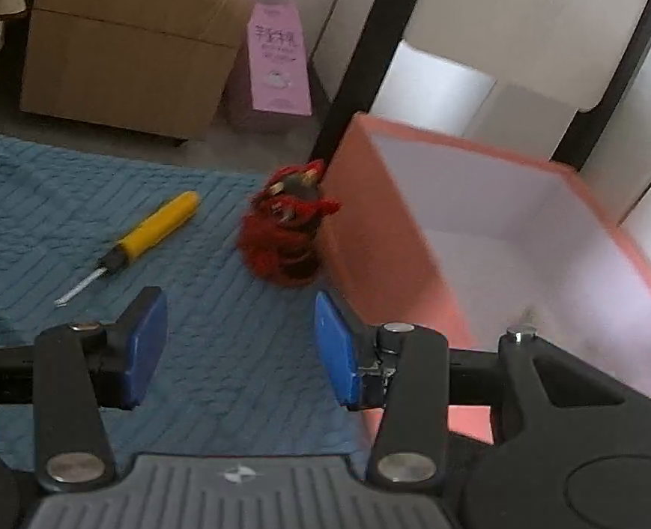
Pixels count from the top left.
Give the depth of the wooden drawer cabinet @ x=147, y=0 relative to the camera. 89.2cm from the camera.
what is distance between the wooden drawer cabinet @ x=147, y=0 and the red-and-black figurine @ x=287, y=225 It comes to 70.3cm.
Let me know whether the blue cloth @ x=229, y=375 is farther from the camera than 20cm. yes
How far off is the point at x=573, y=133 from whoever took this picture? Depth: 63.9cm.
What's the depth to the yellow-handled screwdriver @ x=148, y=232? Roughly 42.6cm from the viewpoint.
